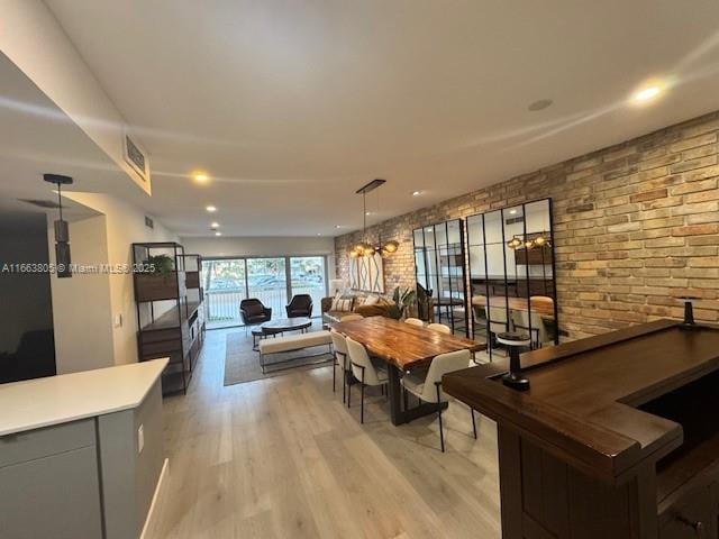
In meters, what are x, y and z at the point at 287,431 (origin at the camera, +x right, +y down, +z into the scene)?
(-0.70, 1.57, 2.91)

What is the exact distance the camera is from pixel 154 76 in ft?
5.10

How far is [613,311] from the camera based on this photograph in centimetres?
294

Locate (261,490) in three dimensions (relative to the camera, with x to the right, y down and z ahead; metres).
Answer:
(-0.70, 1.58, 2.15)

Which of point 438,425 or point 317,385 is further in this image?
point 317,385

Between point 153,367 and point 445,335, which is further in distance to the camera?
point 445,335

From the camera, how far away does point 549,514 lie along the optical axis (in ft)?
3.20

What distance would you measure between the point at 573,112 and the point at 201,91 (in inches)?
98.3

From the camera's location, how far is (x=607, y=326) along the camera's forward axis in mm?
3010

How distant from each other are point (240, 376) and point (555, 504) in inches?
173

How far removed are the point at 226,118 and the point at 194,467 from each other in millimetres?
2680

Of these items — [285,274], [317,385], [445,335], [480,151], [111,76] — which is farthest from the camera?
[285,274]

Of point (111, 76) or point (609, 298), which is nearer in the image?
point (111, 76)

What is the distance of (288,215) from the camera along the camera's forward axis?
18.8 ft

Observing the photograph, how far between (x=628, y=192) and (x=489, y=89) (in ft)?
6.49

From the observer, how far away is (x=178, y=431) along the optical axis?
2990mm

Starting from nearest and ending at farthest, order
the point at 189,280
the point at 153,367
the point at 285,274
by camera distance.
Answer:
the point at 153,367, the point at 189,280, the point at 285,274

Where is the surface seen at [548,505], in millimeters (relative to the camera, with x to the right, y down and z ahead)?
(615, 768, 977)

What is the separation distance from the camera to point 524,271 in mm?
3787

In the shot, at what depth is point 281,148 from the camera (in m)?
2.55

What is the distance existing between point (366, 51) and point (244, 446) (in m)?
3.12

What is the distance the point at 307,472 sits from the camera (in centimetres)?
232

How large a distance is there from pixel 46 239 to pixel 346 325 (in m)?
3.62
